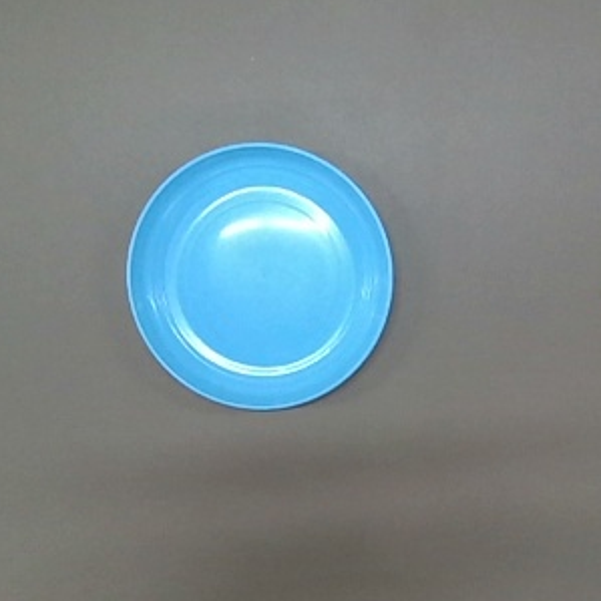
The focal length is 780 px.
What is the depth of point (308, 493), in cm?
62.6
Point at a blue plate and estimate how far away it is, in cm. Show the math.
Location: (258, 276)
Opposite edges: (125, 277), (394, 277)
Apparent size = 394 - 125 = 269 px
Real size ≈ 20.1 cm
Depth = focal length · real size / apparent size = 780 · 20.1 / 269 = 58.3 cm
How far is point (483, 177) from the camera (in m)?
0.600
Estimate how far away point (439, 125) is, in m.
0.595
